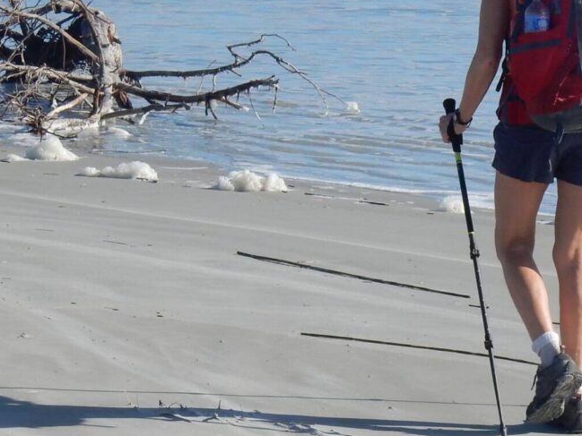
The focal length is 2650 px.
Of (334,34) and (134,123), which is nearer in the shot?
(134,123)

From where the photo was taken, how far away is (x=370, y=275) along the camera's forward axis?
1071cm

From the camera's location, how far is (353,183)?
49.4ft

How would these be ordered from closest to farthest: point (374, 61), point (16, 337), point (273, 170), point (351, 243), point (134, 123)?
point (16, 337)
point (351, 243)
point (273, 170)
point (134, 123)
point (374, 61)

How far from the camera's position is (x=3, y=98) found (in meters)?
18.8

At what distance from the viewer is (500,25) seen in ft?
22.9

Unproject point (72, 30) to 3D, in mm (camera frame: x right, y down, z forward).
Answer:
(-1659, -1421, 20085)

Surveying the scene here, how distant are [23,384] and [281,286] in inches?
101

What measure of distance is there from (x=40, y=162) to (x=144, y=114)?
3.33m

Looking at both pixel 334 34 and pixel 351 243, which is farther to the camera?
pixel 334 34

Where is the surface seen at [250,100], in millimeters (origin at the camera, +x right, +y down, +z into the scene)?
(-289, -842, 18990)

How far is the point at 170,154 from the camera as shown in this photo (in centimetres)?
1656

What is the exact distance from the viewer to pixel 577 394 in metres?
7.36

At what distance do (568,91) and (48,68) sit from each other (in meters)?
12.1

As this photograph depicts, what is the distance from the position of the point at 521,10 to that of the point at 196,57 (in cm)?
1640

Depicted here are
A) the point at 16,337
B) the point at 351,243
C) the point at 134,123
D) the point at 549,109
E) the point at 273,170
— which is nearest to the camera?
the point at 549,109

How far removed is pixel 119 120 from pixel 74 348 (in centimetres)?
1047

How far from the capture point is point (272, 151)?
55.4 feet

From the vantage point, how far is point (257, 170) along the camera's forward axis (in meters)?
15.6

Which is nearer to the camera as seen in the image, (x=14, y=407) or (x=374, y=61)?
(x=14, y=407)

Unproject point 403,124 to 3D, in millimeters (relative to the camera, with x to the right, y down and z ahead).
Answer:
(770, -635, 18047)

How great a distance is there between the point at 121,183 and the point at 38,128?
2.35 m

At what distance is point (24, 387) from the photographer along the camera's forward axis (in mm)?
7565
